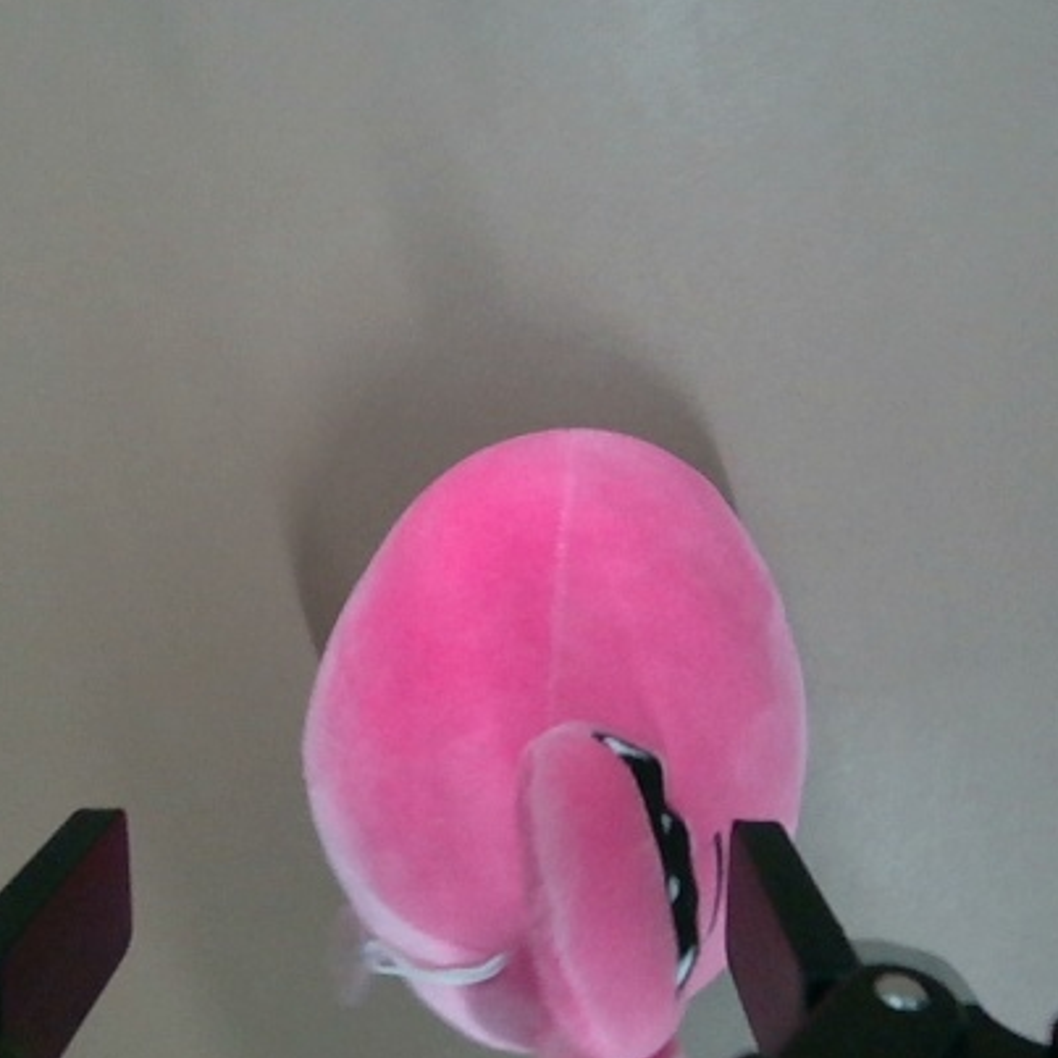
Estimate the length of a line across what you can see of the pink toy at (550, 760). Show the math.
True size ≈ 15.7 cm
Opposite edges: (453, 1021), (666, 453)
Apparent size = √((666 − 453)² + (1021 − 453)²) = 607 px
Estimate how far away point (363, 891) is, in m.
0.260
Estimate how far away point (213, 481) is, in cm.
36.5
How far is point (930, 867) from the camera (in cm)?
36.7
